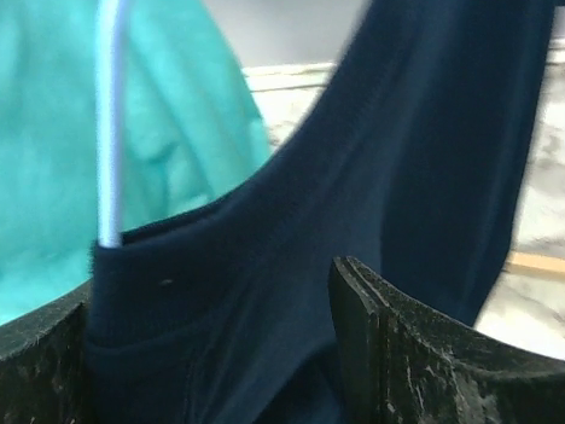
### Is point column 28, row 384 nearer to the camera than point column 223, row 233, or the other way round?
Point column 28, row 384

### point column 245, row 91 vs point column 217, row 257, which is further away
Point column 245, row 91

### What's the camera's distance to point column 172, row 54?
384 mm

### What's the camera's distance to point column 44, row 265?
309 mm

